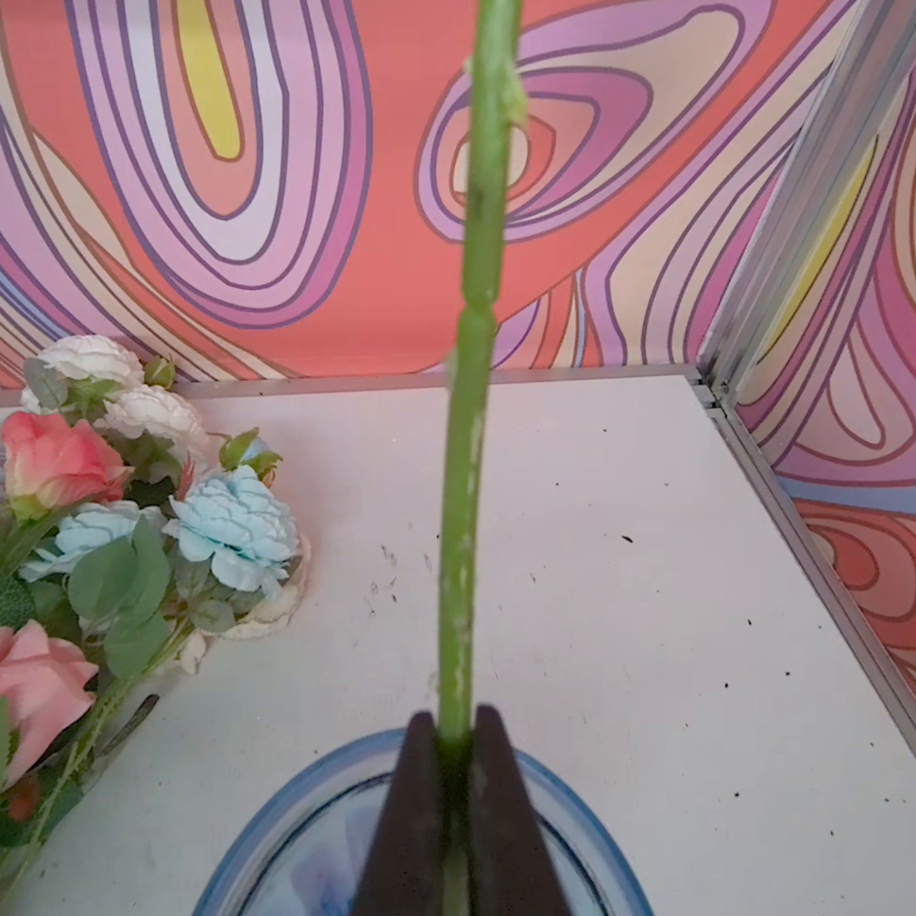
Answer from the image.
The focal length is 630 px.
Taking its longest dimension, the pale blue bloom located at (233, 527) measures about 0.066 m.
